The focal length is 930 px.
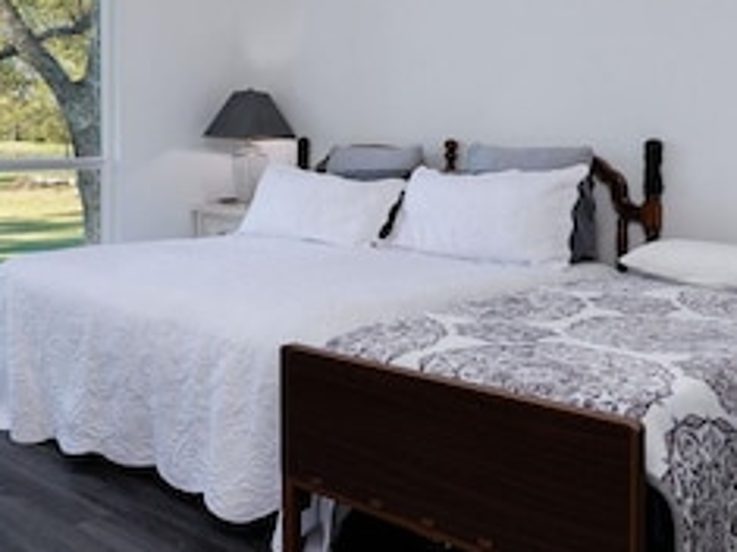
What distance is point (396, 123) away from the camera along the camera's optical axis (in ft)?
16.4

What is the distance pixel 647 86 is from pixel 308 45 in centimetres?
199

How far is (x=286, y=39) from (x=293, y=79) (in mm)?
251

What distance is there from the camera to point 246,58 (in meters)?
5.66

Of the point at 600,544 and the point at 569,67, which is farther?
the point at 569,67

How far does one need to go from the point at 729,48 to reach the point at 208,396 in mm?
2569

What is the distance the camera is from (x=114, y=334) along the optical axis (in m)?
3.22

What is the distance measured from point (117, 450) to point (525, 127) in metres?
2.46

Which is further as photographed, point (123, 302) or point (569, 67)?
point (569, 67)

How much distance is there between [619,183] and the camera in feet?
14.0

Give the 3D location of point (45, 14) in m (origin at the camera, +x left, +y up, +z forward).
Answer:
(1.79, 1.44, 4.77)

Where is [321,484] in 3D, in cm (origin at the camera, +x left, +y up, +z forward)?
(14, -54, 257)

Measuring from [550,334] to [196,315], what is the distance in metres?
1.09

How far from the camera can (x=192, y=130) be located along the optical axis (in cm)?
550

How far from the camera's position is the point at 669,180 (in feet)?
13.7

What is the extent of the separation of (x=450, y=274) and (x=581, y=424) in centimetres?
161

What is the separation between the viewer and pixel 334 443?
2.52m

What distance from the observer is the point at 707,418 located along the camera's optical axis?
2.22 metres

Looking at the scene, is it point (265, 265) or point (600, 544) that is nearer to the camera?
point (600, 544)

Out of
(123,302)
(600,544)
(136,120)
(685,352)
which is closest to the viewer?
(600,544)

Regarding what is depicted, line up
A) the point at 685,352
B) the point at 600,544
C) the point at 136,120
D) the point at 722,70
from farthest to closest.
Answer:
the point at 136,120
the point at 722,70
the point at 685,352
the point at 600,544

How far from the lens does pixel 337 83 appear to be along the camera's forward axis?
5.23 m

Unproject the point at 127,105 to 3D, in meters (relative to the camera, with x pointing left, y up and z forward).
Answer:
(1.40, 0.98, 5.10)
